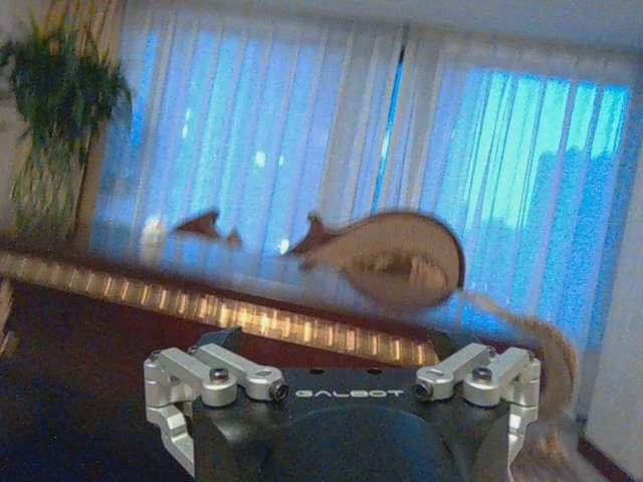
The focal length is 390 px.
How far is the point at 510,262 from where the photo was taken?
8.470ft

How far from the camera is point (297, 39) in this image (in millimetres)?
2744

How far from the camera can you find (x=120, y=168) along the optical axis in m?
2.916

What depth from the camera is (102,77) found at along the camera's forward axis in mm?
2113

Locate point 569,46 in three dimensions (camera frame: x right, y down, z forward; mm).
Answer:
(1648, -1289, 2548)

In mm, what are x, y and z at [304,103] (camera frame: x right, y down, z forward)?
(-87, -978, 2750)

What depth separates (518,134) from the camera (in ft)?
8.503

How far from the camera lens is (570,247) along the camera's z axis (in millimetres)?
2517

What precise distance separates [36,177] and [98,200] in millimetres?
822

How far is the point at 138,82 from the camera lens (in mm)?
2876

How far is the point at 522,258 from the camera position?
2.569 metres

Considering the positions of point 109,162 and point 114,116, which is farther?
point 109,162

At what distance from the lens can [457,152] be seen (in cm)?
265.0

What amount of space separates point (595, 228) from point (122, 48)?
352.2 cm

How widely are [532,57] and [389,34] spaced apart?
96.1 cm

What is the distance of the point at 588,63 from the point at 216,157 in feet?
8.423

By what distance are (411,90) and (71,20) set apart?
2.450 metres

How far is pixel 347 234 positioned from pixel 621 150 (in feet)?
6.289

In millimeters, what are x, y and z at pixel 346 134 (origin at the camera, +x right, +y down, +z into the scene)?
(199, -758, 2721)
